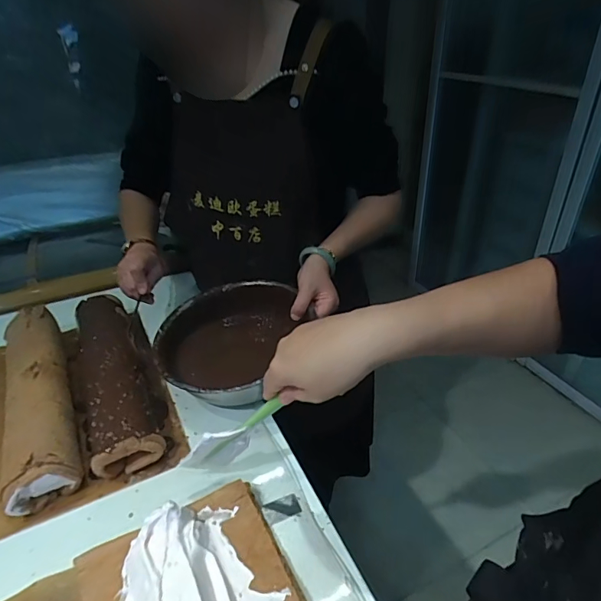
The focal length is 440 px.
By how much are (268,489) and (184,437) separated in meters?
0.148

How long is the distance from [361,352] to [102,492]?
40.1cm

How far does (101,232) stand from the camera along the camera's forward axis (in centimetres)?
118.9

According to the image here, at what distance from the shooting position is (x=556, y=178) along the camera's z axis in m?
1.804

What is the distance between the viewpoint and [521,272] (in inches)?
15.59

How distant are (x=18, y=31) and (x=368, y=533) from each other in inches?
71.45

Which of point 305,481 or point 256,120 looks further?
point 256,120

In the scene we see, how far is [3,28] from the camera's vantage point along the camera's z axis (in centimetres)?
129.5

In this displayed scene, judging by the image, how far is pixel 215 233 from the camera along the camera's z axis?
2.550 ft

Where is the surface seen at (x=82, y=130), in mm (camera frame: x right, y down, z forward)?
(-681, -528, 1449)

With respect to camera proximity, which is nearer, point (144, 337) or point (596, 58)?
point (144, 337)

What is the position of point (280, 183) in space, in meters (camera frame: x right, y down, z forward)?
(-0.036, -0.217, 0.842)

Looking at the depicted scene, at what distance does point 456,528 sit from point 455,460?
35.3 centimetres

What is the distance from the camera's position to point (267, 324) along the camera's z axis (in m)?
0.783

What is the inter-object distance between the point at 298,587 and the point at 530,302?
35.3 cm

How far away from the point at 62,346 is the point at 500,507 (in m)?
1.414

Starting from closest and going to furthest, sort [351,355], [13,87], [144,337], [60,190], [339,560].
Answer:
[351,355] < [339,560] < [144,337] < [60,190] < [13,87]

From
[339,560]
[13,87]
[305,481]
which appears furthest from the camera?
[13,87]

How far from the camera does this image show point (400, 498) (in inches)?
58.35

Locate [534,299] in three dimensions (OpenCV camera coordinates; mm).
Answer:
(201, 0, 371)

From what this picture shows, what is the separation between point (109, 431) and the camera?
557mm

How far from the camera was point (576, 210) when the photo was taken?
178.2 cm

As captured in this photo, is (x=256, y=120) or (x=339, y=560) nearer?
(x=339, y=560)
